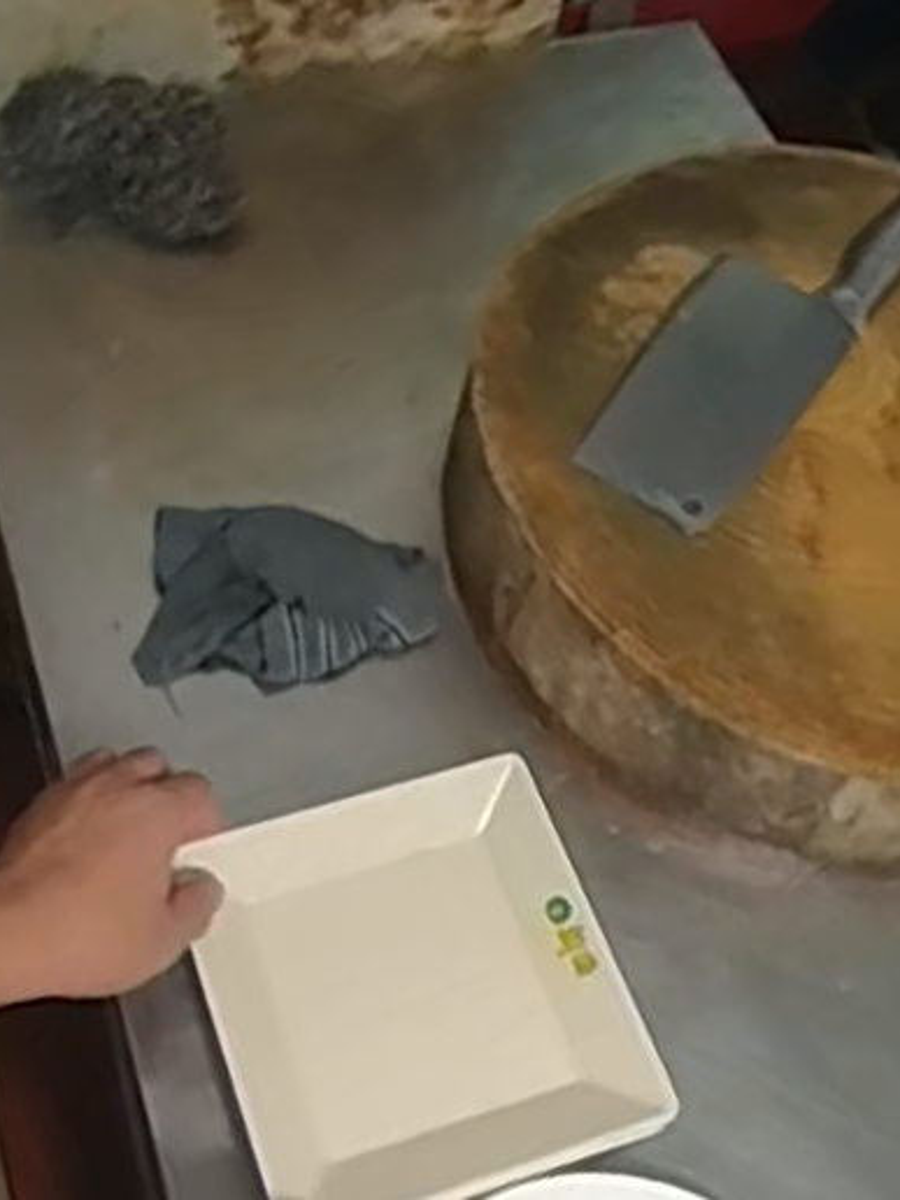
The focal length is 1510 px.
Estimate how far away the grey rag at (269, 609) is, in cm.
84.0
